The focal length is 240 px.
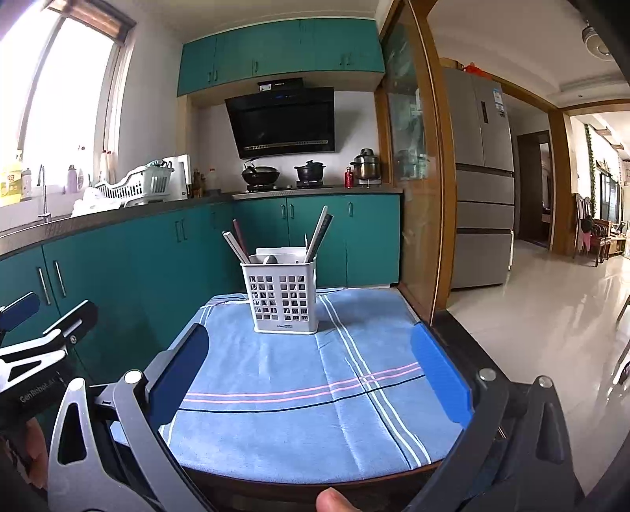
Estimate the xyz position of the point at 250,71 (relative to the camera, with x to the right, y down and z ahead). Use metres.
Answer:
(-0.506, -1.512, 1.529)

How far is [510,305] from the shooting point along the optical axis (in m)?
1.348

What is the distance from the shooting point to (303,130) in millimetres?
1917

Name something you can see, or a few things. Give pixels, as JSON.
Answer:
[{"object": "small desk", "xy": [307, 488]}]

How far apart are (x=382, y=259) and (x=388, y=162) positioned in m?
0.873

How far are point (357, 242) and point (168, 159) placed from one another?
4.596 ft

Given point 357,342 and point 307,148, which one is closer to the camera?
point 357,342

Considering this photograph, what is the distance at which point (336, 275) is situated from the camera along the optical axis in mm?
1873

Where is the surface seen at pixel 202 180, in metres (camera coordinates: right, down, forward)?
(-0.934, -0.642, 1.870)

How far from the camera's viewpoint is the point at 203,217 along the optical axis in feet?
4.253

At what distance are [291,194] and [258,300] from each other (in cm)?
134.3

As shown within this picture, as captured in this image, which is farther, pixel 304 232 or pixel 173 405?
pixel 304 232

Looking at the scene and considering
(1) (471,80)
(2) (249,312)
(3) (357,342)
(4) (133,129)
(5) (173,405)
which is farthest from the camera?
(1) (471,80)

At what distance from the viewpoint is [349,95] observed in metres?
1.986

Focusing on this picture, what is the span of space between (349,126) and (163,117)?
5.495 feet

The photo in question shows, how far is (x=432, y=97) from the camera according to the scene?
987mm

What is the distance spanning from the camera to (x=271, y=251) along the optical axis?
519mm

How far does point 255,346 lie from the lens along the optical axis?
456mm
